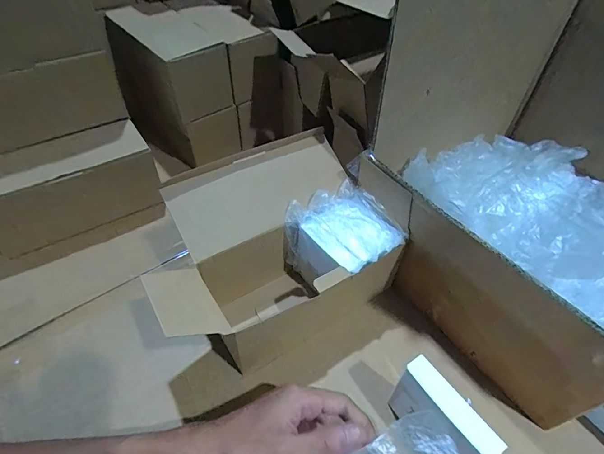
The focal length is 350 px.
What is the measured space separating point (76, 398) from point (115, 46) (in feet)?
1.401

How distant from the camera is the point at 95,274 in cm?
45.2

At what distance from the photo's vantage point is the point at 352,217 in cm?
40.1

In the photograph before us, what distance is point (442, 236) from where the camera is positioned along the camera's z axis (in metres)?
0.365

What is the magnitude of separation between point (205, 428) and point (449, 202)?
0.297m

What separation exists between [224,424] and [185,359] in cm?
12.3

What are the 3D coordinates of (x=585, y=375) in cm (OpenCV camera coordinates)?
(23.1, 12.0, 28.8)

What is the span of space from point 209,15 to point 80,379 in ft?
1.574

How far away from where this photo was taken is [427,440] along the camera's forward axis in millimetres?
273

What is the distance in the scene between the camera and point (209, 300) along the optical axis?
0.321 m

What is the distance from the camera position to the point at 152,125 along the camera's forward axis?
0.611 metres

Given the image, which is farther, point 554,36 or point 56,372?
point 554,36

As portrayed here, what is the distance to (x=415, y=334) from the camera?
16.44 inches

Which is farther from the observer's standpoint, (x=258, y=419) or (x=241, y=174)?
(x=241, y=174)

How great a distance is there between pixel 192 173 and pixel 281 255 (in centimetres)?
14.0

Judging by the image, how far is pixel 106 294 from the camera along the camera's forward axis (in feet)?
1.435

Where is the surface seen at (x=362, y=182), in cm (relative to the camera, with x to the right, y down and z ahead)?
(7.3, -5.4, 42.8)

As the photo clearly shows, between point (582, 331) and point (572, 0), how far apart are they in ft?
1.260

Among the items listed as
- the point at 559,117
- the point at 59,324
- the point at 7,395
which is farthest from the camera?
the point at 559,117

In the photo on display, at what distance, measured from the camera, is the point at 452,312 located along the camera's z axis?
396 millimetres

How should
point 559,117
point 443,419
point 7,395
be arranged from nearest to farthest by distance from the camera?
point 443,419 < point 7,395 < point 559,117

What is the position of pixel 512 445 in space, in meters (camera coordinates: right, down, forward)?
(0.206, 0.213, 0.347)
